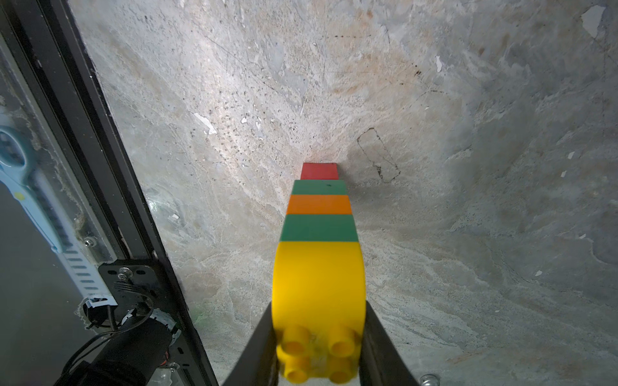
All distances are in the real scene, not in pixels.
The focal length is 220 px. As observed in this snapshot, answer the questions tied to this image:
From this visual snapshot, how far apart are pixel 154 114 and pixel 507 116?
31.4 centimetres

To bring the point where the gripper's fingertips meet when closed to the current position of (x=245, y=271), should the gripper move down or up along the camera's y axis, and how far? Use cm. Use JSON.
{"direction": "down", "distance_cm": 4.4}

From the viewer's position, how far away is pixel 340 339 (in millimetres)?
74

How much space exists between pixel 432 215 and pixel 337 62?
0.173 metres

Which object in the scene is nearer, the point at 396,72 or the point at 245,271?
the point at 396,72

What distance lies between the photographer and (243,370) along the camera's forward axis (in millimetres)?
61

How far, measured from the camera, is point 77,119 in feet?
0.643

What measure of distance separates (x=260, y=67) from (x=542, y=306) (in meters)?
0.436

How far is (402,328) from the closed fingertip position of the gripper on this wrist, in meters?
0.283

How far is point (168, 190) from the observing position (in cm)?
22.7

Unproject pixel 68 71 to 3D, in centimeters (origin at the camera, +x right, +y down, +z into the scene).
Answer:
(-20.6, -9.2, 18.1)

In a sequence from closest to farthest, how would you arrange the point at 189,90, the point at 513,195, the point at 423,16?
the point at 423,16 < the point at 189,90 < the point at 513,195

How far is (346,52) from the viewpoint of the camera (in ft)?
0.569

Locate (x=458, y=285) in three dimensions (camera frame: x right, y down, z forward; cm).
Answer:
(18.2, 11.2, 27.5)

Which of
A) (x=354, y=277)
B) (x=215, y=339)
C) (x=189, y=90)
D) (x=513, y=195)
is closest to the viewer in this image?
(x=354, y=277)

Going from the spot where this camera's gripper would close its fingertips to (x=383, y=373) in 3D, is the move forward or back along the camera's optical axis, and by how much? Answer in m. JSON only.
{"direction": "back", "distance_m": 0.033}

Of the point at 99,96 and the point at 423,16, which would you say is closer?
the point at 423,16

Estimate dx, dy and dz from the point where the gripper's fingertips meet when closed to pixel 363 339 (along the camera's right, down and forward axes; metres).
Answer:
(0.017, 0.001, -0.014)

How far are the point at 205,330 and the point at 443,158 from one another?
37.6 centimetres

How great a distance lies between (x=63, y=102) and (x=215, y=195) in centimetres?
14.4

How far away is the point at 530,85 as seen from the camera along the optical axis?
18.1 cm

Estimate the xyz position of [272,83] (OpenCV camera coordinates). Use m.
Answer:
(-0.036, -0.084, 0.184)

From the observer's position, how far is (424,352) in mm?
334

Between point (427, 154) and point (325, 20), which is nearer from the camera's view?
point (325, 20)

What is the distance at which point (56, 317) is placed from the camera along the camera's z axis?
0.304m

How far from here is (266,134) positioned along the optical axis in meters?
0.201

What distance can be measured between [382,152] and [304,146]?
0.075 m
